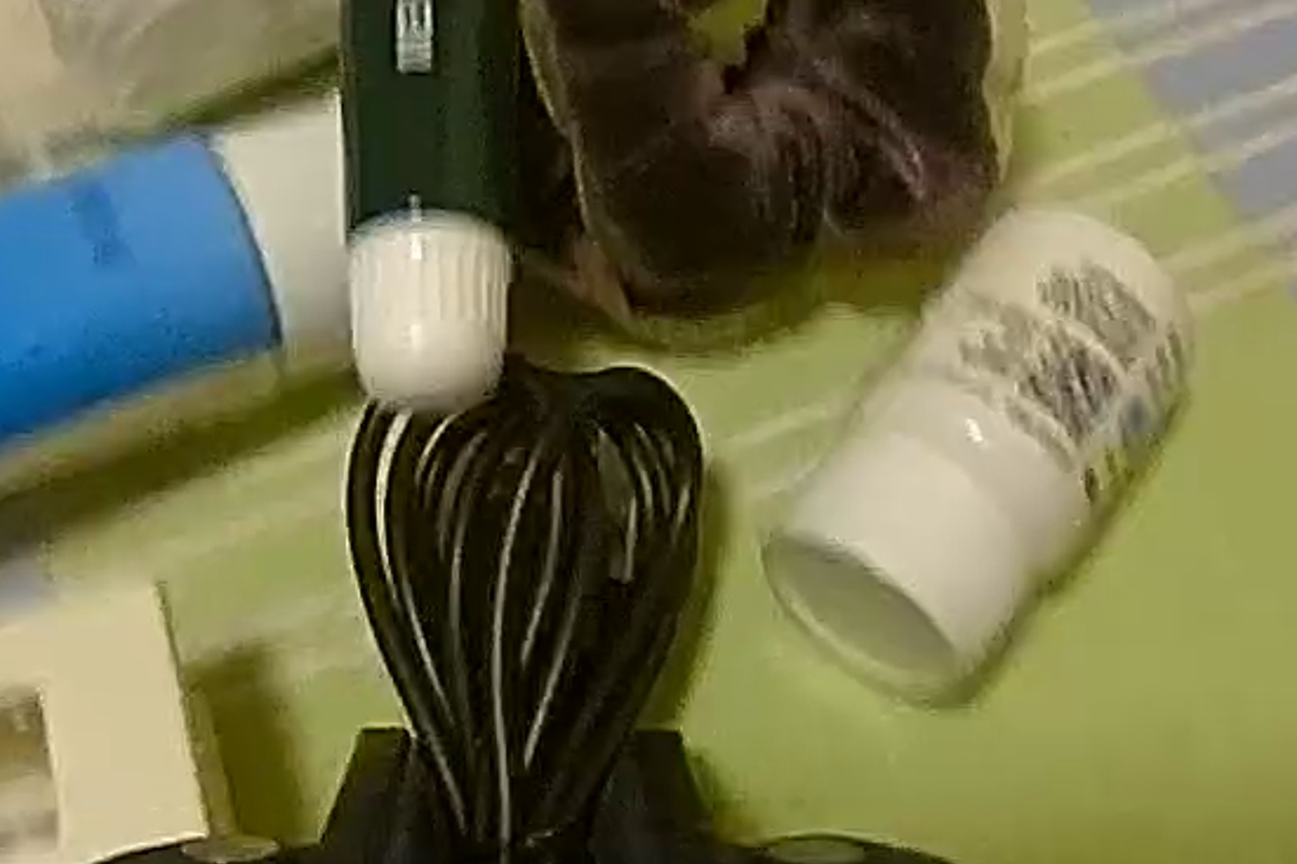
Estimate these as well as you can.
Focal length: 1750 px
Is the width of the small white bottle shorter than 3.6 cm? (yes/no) Yes.
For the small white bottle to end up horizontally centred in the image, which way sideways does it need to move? Left.
